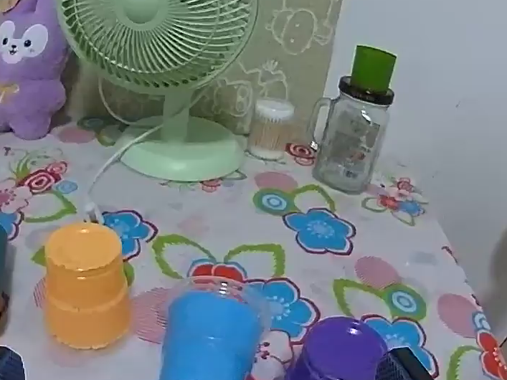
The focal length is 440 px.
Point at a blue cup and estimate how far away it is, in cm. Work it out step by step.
Pixel: (216, 320)
Edges: (162, 343), (254, 359)
Size in pixels = sqrt((254 - 162)**2 + (359 - 343)**2) = 93 px
Real size ~ 5.9 cm
Distance from the camera = focal length * real size / size in pixels = 440 * 5.9 / 93 = 27.9 cm
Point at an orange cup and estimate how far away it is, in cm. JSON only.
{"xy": [88, 295], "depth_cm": 28.3}
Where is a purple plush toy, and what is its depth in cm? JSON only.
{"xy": [24, 91], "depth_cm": 55.9}
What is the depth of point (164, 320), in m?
0.350
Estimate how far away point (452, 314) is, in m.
0.383
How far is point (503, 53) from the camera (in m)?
0.545
